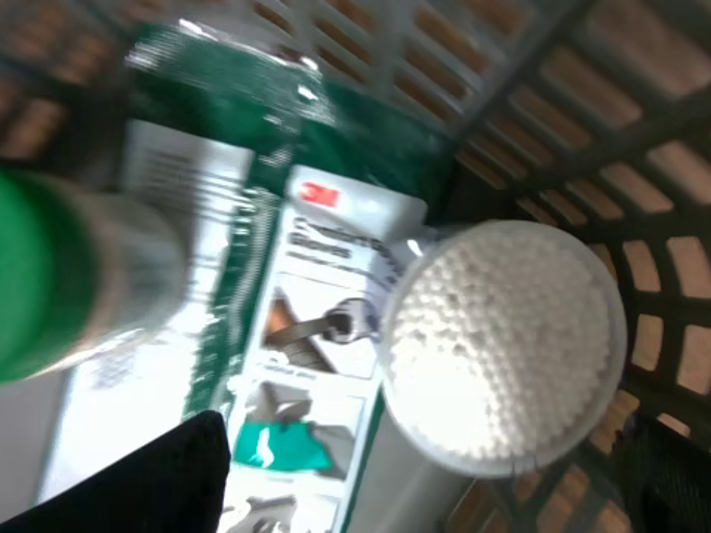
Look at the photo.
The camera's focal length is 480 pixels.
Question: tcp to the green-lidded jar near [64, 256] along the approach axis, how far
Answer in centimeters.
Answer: I'd say 5.0 cm.

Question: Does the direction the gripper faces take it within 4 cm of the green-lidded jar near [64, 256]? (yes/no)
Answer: No

